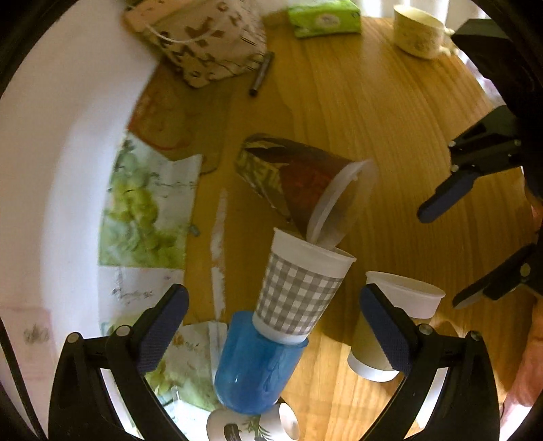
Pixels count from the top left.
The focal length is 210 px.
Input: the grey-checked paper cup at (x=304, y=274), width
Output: ~2 inches
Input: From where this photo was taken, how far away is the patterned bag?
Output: ~9 inches
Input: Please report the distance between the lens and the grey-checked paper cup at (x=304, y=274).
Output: ~6 inches
